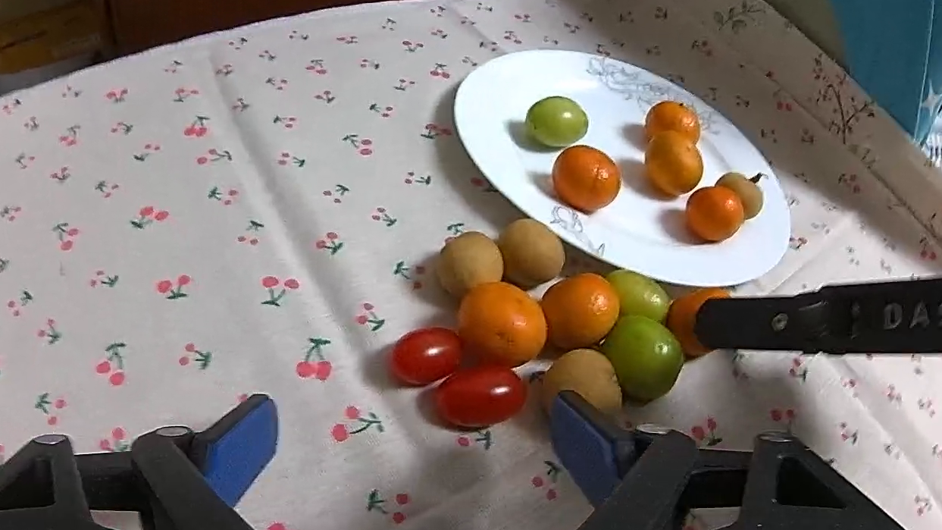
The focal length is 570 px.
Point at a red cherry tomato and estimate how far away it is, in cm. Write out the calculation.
Position in the image: (427, 356)
Opposite edges: (390, 365), (462, 347)
Size in pixels = sqrt((462 - 390)^2 + (365 - 347)^2) = 74 px
Actual size: about 2.6 cm
Distance from the camera = focal length * actual size / size in pixels = 570 * 2.6 / 74 = 20.0 cm
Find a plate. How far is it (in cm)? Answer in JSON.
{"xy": [637, 233], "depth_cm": 26.0}
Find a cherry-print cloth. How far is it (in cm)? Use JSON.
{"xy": [128, 246], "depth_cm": 22.1}
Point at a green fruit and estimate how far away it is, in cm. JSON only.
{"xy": [642, 349], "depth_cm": 19.2}
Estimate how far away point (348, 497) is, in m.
0.17
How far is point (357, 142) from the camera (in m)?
0.28
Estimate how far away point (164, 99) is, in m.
0.29
